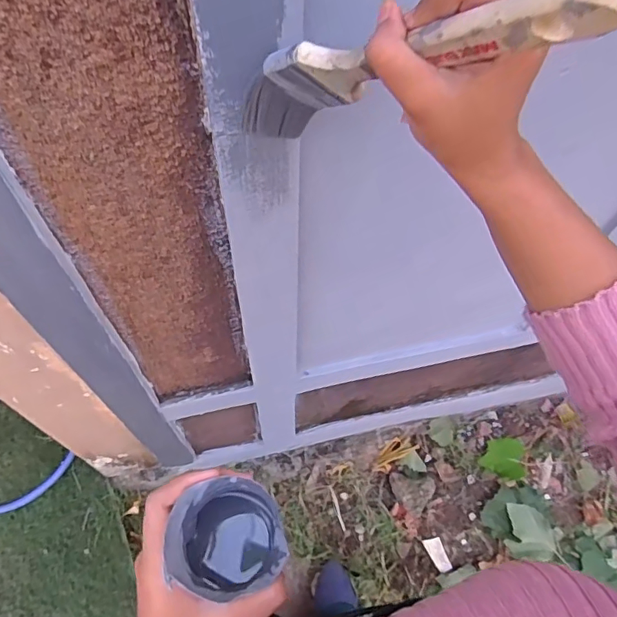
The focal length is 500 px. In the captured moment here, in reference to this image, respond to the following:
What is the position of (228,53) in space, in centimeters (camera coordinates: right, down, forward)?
(-5.6, -17.7, 34.5)

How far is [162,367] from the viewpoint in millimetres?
728

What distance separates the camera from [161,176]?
42.9 centimetres

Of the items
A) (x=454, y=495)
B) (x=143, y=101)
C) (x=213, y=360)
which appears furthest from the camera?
(x=454, y=495)

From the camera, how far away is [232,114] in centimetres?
37.5

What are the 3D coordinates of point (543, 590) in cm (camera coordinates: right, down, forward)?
(10.8, 13.0, 23.8)

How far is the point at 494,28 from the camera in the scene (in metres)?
0.181

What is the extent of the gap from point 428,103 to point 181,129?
22.9 centimetres

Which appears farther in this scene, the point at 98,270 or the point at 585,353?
the point at 98,270

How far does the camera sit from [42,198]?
0.419 meters

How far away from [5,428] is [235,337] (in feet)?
2.737

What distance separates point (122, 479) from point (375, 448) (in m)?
0.623

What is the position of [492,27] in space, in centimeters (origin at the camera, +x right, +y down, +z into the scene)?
(6.6, -10.1, 18.2)

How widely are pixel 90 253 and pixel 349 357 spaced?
48.7 cm

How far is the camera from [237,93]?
1.190 ft

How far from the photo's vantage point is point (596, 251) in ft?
0.910

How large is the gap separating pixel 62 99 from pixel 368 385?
81.5 centimetres

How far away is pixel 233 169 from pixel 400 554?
1085 millimetres

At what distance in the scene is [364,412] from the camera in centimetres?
115.1

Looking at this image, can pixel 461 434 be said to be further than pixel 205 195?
Yes

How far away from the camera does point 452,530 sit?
1246 millimetres

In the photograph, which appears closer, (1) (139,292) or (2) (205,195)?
(2) (205,195)

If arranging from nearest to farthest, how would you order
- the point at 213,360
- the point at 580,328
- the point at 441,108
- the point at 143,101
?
the point at 441,108, the point at 580,328, the point at 143,101, the point at 213,360
